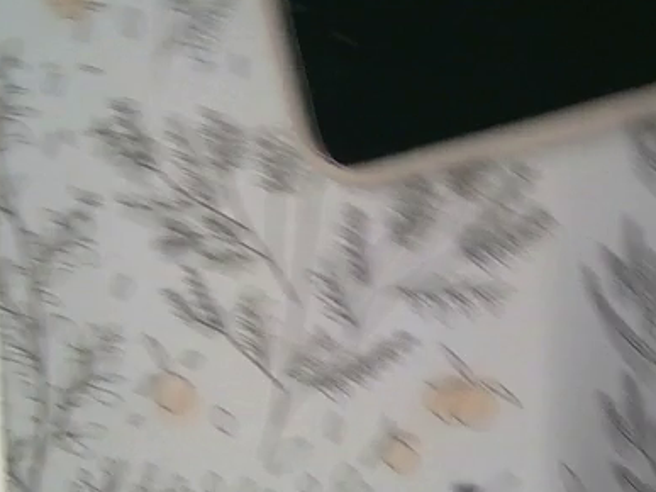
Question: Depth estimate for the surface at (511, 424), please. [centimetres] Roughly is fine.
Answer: Roughly 16 centimetres.

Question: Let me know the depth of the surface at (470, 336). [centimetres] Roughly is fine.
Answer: Looks like 16 centimetres.

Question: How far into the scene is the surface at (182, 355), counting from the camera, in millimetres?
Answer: It's about 175 millimetres away.

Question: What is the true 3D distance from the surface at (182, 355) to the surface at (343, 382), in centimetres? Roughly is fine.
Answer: Best guess: 4 centimetres.

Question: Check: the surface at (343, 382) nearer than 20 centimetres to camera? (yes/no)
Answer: yes

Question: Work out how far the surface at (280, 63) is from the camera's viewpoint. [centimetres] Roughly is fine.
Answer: Depth: 17 centimetres.

